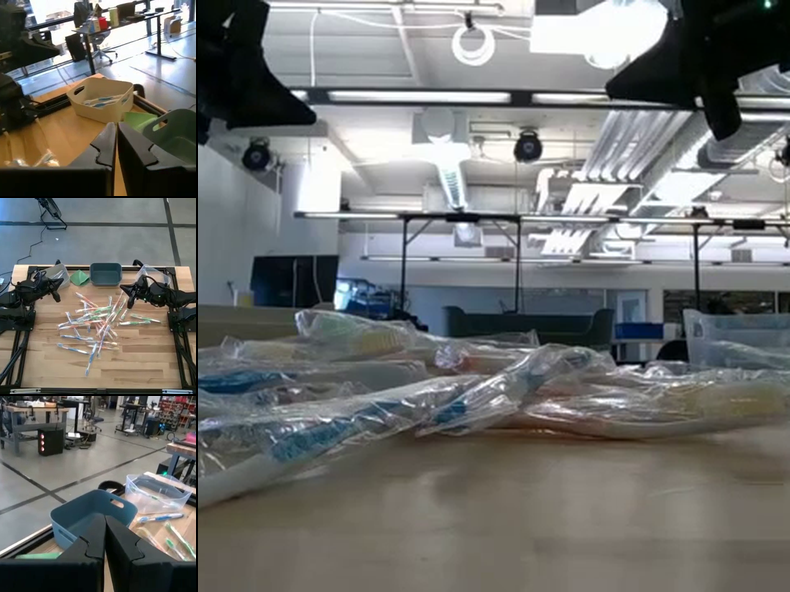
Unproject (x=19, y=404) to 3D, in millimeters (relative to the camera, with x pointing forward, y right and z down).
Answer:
(3098, -1423, -1609)

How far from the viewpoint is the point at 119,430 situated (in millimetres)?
6126

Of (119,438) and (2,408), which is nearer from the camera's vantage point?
(2,408)

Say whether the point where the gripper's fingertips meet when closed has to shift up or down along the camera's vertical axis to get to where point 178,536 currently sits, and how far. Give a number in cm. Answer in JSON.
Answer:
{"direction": "down", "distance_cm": 9.8}

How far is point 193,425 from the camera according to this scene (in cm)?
542.5

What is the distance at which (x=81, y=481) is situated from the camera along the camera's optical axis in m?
2.698

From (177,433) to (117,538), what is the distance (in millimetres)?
6318

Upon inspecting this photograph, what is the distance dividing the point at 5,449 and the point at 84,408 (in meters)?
2.635

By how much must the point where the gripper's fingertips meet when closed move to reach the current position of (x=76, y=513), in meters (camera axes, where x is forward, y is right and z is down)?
(0.371, -0.063, 0.034)

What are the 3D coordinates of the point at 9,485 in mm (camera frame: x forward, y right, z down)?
(2311, -1197, -114)

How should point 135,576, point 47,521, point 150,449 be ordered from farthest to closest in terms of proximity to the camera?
point 150,449 > point 47,521 > point 135,576

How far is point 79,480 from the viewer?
2744 mm

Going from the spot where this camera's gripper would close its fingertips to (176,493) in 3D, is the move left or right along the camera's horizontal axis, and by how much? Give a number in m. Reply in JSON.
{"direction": "right", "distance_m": 0.289}

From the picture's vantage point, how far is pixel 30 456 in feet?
11.179

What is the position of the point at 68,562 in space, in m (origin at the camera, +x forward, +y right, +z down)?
(0.037, -0.006, 0.015)

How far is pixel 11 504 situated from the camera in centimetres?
194.5

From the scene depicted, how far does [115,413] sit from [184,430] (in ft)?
8.287

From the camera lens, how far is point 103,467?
3.314m

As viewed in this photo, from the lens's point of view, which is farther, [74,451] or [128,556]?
[74,451]

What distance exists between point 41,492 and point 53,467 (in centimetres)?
89.2

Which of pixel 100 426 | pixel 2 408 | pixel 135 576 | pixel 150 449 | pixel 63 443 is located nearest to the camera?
pixel 135 576

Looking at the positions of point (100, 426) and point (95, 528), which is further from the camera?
point (100, 426)

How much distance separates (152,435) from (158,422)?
1.553ft

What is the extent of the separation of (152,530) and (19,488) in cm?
213.1

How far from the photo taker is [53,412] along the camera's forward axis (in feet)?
11.713

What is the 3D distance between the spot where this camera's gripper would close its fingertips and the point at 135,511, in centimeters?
36.0

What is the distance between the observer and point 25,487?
7.629 ft
